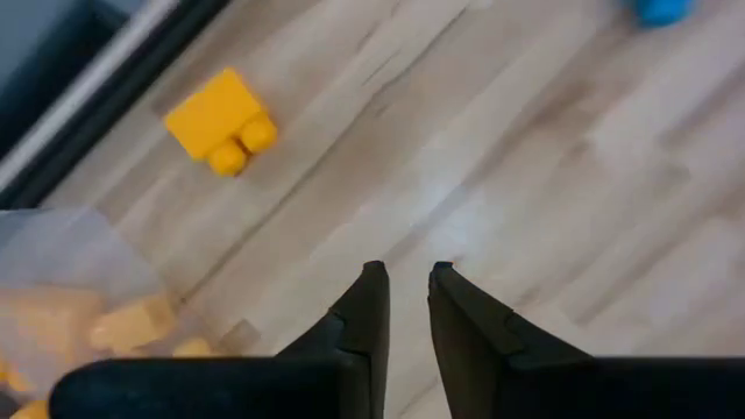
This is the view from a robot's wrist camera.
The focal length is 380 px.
- which direction should the robot hand go, and how much, to face the small blue block straight on
[m] Digits only. Use signs: + is right and down.
= (0.201, -0.097)
- The small blue block — how far ahead of the fingertips along the approach axis (m)? Digits only.
= 0.219
